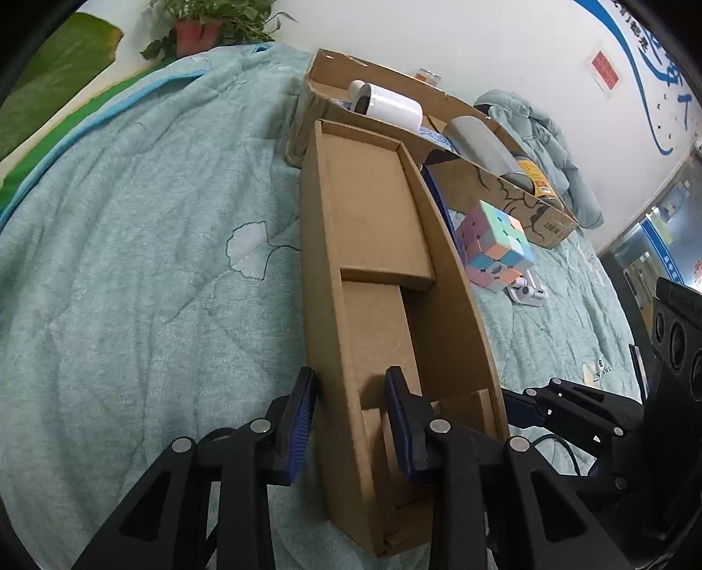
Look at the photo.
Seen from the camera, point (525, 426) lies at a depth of 0.124 m.
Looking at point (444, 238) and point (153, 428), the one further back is point (444, 238).
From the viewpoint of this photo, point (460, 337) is 0.139 m away.
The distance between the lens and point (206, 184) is 0.182 m.
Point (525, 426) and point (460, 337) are 0.071 m apart.
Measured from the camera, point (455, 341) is 0.143 m away.
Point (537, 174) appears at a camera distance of 0.294 m.
